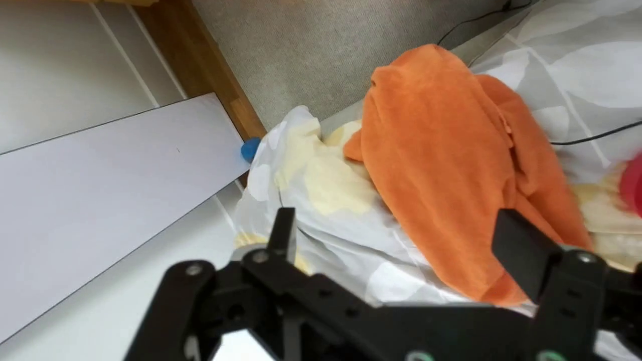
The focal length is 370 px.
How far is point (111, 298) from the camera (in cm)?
99.1
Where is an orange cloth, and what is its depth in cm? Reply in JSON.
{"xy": [449, 144], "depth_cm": 57.3}
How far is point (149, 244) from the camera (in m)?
1.143
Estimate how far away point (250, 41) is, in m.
1.390
